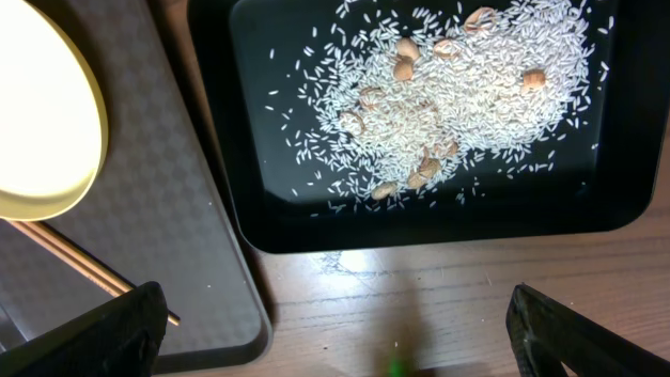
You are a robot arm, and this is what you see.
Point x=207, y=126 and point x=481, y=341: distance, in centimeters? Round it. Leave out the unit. 31
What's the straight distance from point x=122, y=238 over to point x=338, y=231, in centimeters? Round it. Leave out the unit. 20
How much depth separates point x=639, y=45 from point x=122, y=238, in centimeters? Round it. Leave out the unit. 10
